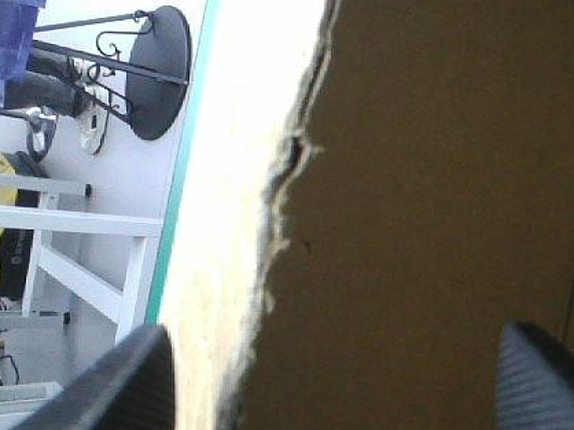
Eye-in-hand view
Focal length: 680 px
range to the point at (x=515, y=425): 10.8 centimeters
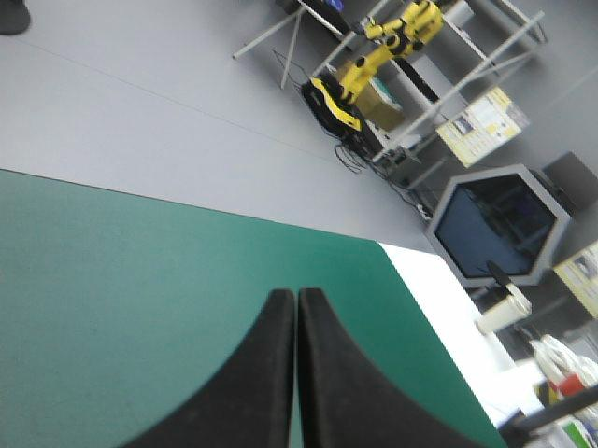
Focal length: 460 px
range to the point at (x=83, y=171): 185.5 centimeters
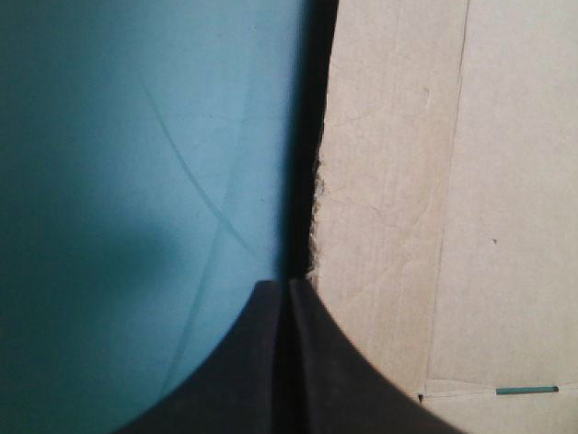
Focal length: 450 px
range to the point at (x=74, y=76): 17.9 centimeters
